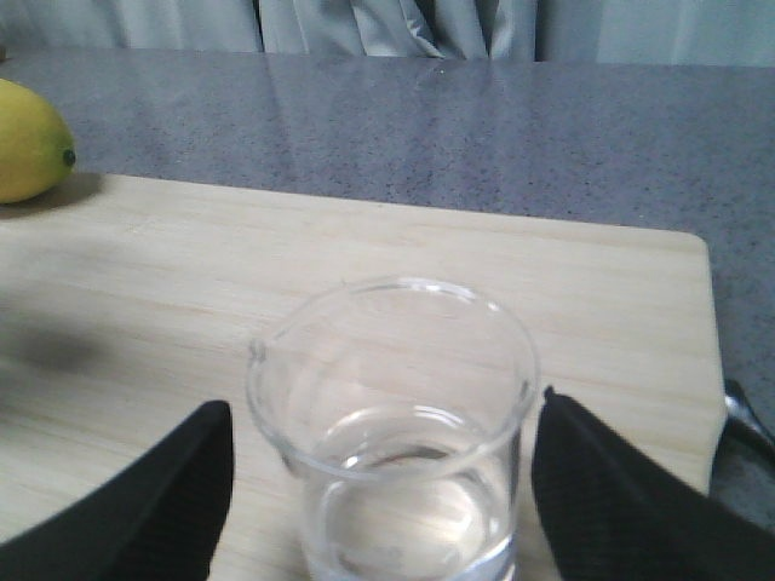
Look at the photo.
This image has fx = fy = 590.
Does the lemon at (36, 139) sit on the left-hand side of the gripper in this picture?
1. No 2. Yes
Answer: 2. Yes
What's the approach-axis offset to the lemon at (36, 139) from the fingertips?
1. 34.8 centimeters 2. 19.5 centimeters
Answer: 2. 19.5 centimeters
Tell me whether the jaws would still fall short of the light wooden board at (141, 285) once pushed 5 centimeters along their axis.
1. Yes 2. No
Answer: 1. Yes
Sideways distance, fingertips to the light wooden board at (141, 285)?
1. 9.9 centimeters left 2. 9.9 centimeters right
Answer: 1. 9.9 centimeters left
